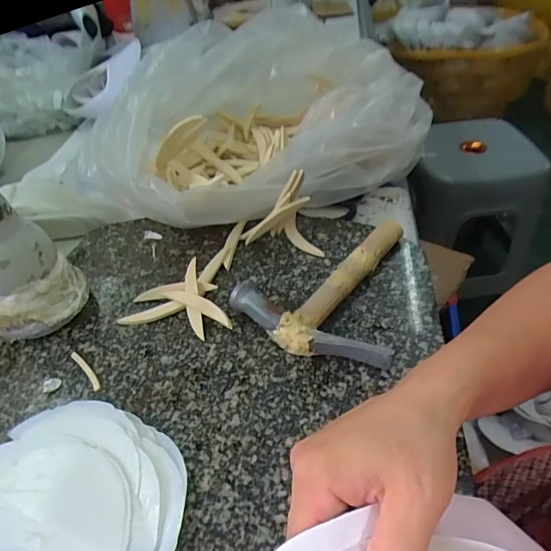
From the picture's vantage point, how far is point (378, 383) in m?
0.327

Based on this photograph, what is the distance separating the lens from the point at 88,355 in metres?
0.362

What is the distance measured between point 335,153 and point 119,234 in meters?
0.256

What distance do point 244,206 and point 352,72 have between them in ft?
0.842

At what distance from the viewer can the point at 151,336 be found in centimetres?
37.4

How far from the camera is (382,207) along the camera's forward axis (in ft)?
1.718

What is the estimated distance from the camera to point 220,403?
324 millimetres

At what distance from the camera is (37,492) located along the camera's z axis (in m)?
0.272

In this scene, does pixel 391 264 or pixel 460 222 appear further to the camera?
pixel 460 222

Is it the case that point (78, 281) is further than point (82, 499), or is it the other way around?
point (78, 281)

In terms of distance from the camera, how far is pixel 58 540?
9.89 inches

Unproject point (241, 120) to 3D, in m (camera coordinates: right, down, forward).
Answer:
(-0.046, -0.209, 0.573)

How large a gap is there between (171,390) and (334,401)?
0.416 feet

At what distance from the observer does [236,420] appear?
31.3 cm

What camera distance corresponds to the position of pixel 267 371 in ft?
1.120

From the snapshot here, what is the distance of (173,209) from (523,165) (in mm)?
1108

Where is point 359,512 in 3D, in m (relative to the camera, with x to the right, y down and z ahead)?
(0.034, 0.097, 0.175)

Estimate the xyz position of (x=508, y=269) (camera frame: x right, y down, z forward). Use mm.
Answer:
(714, -18, 1312)

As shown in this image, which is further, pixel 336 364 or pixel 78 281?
pixel 78 281

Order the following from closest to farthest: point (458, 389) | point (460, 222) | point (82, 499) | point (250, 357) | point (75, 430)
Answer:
point (458, 389) → point (82, 499) → point (75, 430) → point (250, 357) → point (460, 222)

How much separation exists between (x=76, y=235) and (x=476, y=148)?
1.106m

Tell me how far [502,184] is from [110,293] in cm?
106.0

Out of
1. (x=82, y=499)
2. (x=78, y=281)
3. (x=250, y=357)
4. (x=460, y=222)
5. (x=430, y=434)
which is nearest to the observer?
(x=430, y=434)
